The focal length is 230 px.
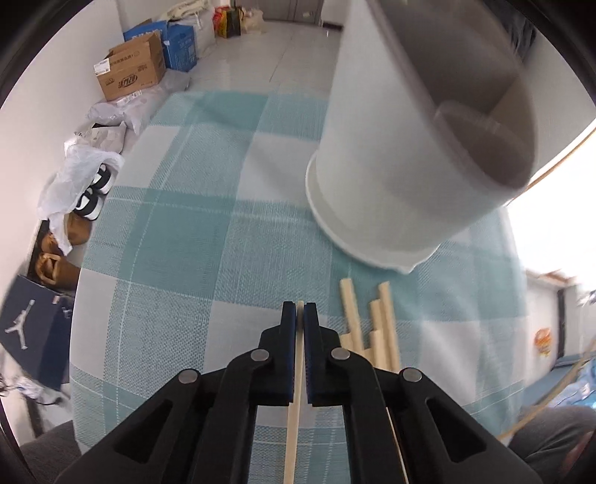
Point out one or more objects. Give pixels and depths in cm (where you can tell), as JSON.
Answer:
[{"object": "utensil holder", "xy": [402, 168], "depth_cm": 7.0}, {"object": "cardboard box", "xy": [130, 75]}, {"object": "woven teal-and-white checked tablecloth", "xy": [179, 261], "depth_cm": 13.1}, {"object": "single pale wooden chopstick", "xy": [296, 376]}]

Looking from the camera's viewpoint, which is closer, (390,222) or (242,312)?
(390,222)

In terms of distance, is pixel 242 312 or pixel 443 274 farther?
pixel 443 274

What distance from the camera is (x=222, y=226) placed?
143mm

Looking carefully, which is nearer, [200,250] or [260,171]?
[200,250]

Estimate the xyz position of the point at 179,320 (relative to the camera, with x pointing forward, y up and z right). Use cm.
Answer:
(12.0, -4.0, -7.0)

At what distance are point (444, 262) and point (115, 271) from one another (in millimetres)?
248

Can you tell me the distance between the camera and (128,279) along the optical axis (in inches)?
4.75

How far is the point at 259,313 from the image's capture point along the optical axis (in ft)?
0.42

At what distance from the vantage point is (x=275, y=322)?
0.423ft

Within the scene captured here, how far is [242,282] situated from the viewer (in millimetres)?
133

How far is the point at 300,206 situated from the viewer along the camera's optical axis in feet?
0.51

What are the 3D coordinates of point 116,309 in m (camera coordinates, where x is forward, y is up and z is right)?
(0.112, -0.037, -0.118)

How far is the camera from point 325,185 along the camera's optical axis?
127mm

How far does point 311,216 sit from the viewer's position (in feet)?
0.51

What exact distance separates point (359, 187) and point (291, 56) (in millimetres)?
1396

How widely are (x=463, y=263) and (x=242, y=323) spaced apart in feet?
0.60

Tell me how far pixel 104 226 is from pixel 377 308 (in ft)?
0.67
